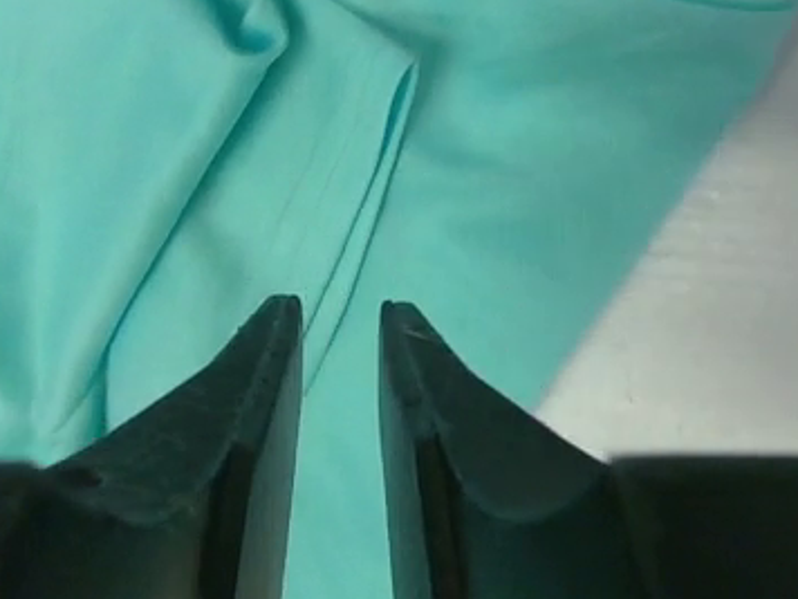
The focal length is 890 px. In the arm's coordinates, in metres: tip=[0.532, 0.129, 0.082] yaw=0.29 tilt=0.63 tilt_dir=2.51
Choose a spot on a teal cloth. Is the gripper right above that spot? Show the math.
Teal cloth: pixel (234, 30)
Going straight down, the gripper lands at: (463, 183)
Error right in the picture ~ -0.061 m
Error up in the picture ~ 0.032 m
Picture right, in the arm's axes = (cos(yaw), sin(yaw)) = (cos(0.29), sin(0.29)) = (0.958, 0.286)
Picture up, in the arm's axes = (-sin(yaw), cos(yaw)) = (-0.286, 0.958)
Move = error right * picture right + error up * picture up = -0.061 * (0.958, 0.286) + 0.032 * (-0.286, 0.958) = (-0.068, 0.013) m
Target = tip + move = (0.532, 0.129) + (-0.068, 0.013) = (0.464, 0.142) m
Length of the move = sqrt((-0.068)**2 + 0.013**2) = 0.069 m
Lined up (within 0.02 m)? 0.069 >= 0.02, so no
